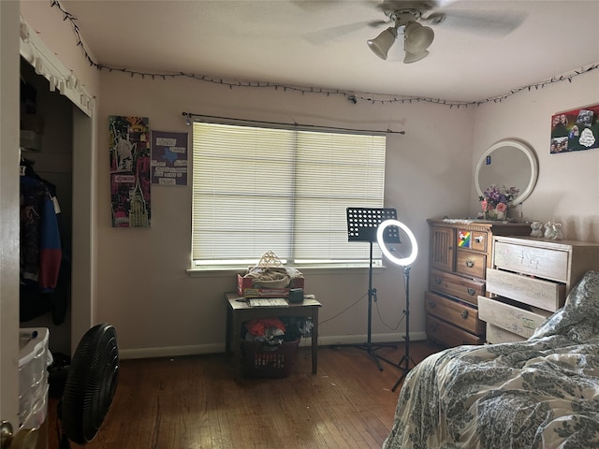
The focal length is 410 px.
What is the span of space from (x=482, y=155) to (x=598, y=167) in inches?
45.3

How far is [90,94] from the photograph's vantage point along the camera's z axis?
112 inches

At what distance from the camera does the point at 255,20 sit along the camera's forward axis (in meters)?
2.31

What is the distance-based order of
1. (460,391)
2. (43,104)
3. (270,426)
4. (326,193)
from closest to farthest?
(460,391)
(270,426)
(43,104)
(326,193)

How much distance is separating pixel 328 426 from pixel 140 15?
8.63ft

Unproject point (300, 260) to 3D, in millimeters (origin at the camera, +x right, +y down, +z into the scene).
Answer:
(13, 328, 3693)

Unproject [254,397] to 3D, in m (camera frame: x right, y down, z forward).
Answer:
(-0.31, 1.18, 2.77)

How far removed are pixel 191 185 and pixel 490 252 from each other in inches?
97.4

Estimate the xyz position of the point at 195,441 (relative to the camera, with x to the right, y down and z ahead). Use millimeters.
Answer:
(-580, 1205, 2258)

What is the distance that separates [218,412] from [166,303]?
1.16m

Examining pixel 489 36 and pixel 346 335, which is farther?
pixel 346 335

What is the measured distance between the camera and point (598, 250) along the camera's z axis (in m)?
2.52

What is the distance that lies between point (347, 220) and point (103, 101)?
216 cm

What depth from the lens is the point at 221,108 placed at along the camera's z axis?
3.42 metres

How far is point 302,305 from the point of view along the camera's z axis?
3135 mm

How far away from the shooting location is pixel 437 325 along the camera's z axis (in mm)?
3783

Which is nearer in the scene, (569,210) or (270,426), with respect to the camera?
(270,426)

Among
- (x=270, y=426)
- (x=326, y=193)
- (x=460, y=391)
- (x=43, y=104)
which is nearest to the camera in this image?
(x=460, y=391)

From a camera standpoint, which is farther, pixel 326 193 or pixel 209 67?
pixel 326 193

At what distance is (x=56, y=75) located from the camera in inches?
78.3

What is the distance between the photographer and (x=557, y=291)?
2.53 metres

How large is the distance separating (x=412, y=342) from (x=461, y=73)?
8.05ft

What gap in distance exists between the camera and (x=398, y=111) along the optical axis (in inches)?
151
